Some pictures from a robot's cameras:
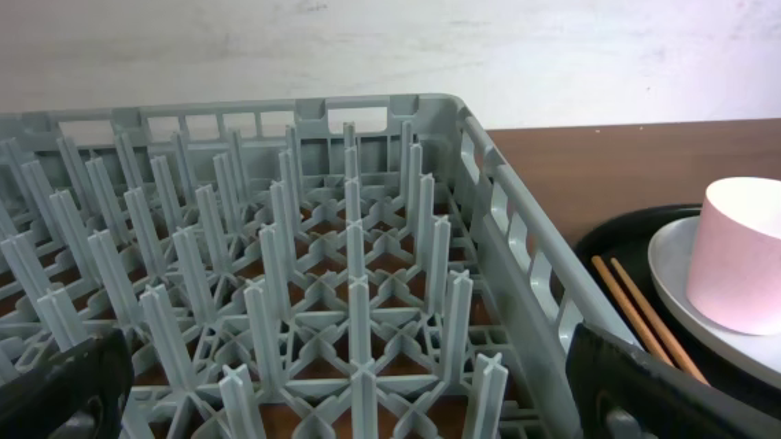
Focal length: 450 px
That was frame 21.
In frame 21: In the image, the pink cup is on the right.
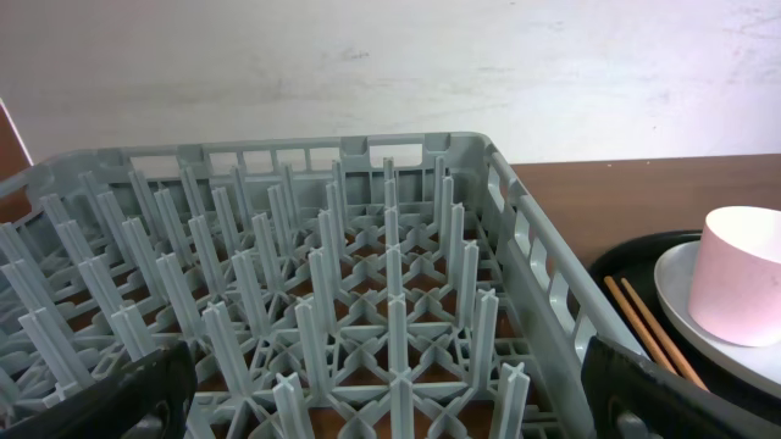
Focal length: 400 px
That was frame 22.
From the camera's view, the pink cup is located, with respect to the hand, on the right.
